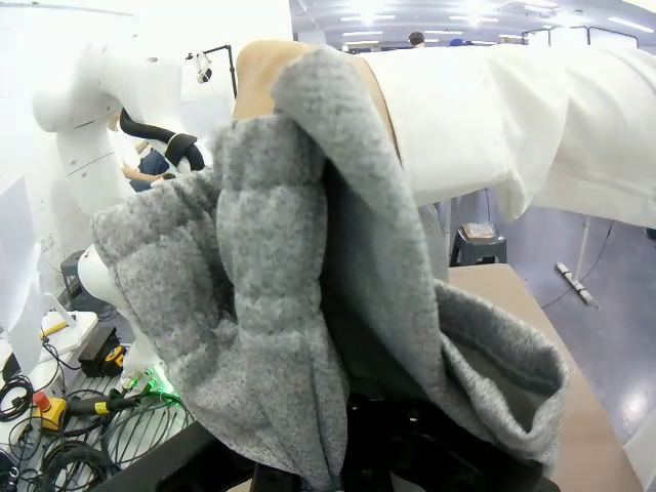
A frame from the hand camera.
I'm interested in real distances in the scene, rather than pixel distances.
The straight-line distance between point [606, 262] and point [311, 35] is 4.39 m.
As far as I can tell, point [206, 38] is 3.08 m from the camera.
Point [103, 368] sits 0.81 m from the camera.
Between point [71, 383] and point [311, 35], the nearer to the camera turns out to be point [71, 383].
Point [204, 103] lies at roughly 2.41 m from the camera.
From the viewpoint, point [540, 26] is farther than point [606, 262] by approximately 1.83 m.
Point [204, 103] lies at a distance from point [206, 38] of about 1.28 m.
